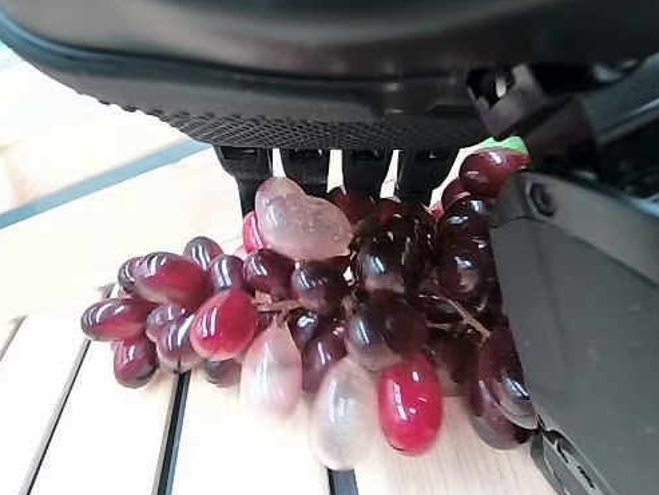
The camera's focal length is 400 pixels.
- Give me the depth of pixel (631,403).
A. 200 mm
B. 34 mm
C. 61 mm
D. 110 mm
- C
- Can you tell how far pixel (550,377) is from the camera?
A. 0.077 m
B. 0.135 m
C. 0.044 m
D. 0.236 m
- A
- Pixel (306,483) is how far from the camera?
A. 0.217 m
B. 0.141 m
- B
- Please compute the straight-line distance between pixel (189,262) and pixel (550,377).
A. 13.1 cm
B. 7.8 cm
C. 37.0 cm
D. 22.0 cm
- A
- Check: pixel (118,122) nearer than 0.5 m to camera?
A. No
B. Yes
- B
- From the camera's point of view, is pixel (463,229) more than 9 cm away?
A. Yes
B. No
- A
